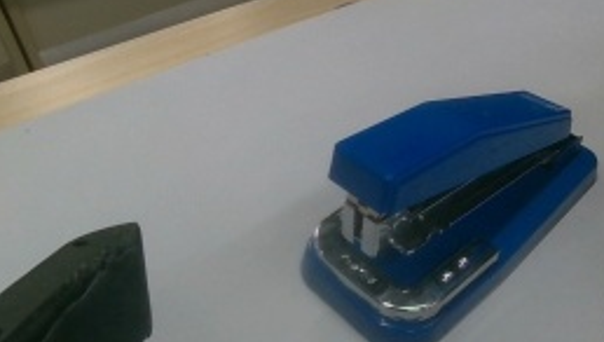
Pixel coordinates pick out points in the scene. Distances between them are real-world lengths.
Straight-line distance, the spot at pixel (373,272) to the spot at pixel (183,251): 7.7cm.
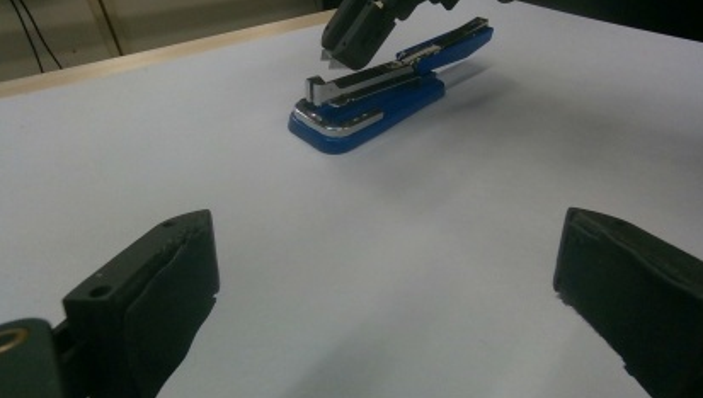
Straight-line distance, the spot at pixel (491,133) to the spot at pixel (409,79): 7.5cm.
